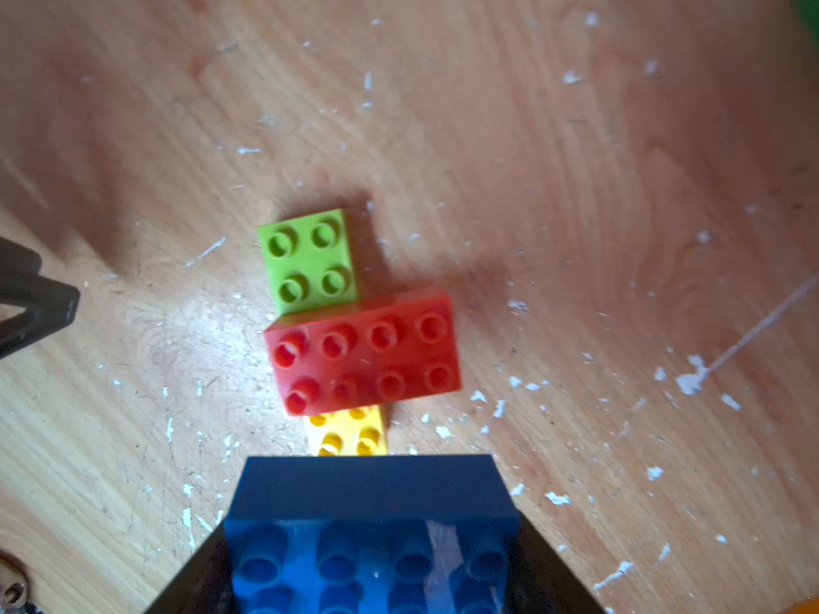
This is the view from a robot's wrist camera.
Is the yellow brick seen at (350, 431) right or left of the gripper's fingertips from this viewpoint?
Left.
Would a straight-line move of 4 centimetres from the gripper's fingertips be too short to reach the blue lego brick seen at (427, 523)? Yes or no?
No.
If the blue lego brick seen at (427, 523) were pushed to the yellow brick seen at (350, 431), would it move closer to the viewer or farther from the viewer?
Farther.
